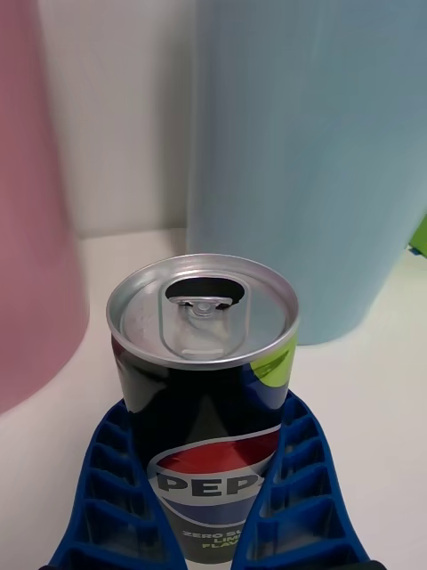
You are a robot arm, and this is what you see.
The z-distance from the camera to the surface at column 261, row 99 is 15 centimeters.
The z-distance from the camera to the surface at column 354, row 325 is 25 centimeters.
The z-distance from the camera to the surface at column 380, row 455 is 18 centimeters.
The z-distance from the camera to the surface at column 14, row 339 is 16 centimeters.
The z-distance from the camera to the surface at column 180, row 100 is 26 centimeters.
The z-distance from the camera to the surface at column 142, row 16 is 22 centimeters.
